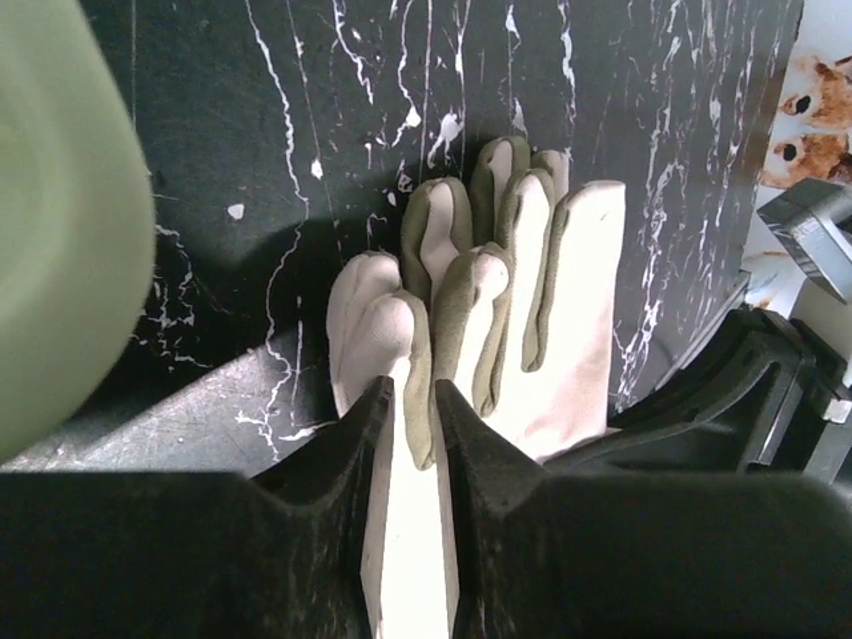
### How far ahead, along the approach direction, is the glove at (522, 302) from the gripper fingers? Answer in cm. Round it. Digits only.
4

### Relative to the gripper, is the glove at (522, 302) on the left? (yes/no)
No

